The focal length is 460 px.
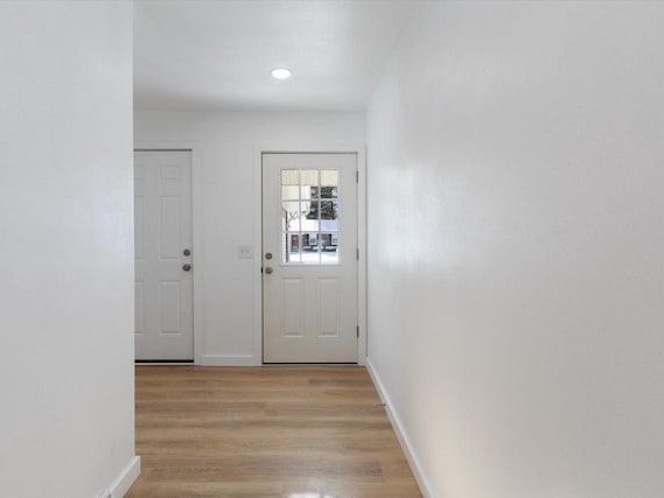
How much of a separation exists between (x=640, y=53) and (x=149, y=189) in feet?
13.4

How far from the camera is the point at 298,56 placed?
9.46 feet

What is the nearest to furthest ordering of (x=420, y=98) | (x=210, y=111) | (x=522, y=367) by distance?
1. (x=522, y=367)
2. (x=420, y=98)
3. (x=210, y=111)

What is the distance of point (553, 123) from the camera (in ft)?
3.16

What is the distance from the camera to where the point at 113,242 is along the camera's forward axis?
193 centimetres

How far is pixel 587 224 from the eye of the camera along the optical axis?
0.85 m

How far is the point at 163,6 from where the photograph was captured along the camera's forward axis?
223cm

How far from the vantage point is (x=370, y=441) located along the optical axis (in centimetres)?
262

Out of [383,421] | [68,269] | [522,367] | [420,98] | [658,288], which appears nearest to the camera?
[658,288]

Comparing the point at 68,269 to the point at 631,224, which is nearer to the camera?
the point at 631,224

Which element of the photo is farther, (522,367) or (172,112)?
(172,112)

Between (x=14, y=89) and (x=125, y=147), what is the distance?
0.77m

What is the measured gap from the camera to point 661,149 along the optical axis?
0.68 m

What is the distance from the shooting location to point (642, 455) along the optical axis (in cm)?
72

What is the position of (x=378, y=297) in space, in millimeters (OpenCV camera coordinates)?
(356, 376, 3520)

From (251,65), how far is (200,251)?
179 centimetres

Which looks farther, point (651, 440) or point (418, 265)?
point (418, 265)

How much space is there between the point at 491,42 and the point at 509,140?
0.32m

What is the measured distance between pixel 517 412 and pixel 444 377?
25.6 inches

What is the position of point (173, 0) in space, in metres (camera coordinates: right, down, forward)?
(-0.76, -1.20, 2.18)

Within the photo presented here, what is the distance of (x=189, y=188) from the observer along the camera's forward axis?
4179 mm

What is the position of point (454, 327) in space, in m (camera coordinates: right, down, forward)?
(0.44, 0.28, 1.65)

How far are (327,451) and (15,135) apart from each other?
6.75 ft
